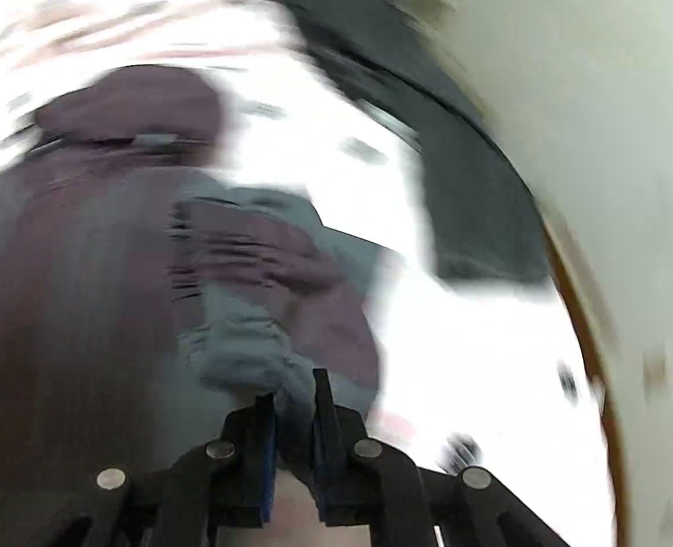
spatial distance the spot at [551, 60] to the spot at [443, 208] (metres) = 1.15
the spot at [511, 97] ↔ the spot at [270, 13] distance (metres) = 1.12
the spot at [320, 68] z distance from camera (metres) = 0.42
